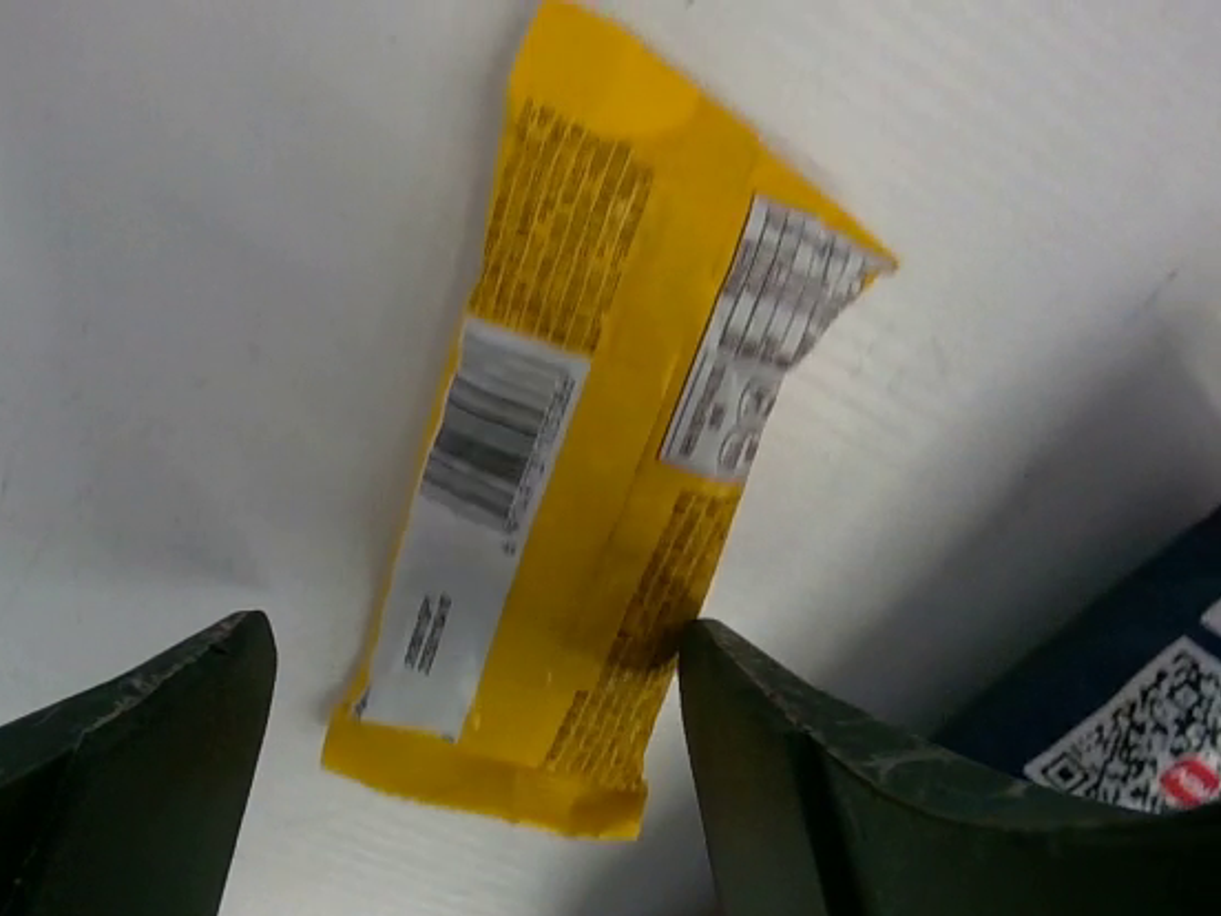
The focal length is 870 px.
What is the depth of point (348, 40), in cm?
12.8
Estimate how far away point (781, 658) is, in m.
0.18
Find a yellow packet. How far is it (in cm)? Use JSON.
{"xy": [664, 271], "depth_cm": 12.8}
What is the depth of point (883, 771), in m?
0.08
